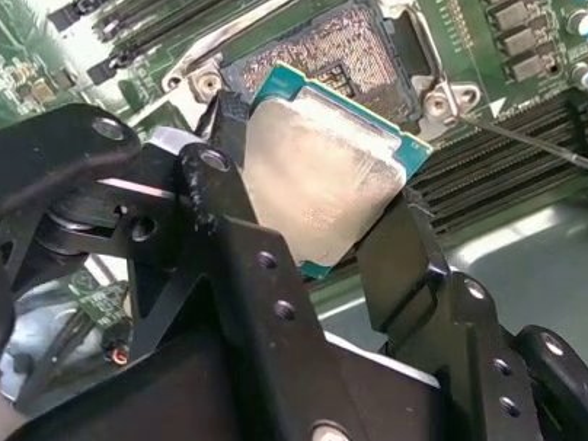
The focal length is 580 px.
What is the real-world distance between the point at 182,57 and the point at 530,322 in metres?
0.157

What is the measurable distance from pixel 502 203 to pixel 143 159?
175mm

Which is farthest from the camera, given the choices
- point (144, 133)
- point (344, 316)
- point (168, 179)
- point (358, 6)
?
point (344, 316)

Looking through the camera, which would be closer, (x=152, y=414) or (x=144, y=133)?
(x=152, y=414)

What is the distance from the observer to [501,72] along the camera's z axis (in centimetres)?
21.3

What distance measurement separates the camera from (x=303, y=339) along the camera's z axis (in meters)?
0.075

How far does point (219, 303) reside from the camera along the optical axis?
0.268 feet

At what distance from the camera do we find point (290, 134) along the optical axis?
135 mm

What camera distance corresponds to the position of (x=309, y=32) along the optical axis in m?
0.200

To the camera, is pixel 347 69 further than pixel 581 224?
No

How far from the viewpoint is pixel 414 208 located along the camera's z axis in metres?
0.142

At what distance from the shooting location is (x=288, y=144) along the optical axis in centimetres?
13.6

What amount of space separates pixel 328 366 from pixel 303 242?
0.081 m

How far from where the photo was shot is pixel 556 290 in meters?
0.217

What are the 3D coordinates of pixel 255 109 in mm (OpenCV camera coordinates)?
(-9, -25, 132)

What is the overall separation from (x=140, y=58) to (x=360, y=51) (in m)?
0.078

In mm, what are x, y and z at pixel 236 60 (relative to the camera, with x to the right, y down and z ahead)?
(-20, -57, 203)

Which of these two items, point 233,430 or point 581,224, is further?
point 581,224

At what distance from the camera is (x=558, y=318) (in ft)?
0.679

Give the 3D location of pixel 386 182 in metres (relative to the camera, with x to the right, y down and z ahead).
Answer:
(0.023, -0.009, 0.143)

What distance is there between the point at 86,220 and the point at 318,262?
0.245ft

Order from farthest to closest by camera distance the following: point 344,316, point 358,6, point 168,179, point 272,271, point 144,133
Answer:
1. point 344,316
2. point 144,133
3. point 358,6
4. point 168,179
5. point 272,271
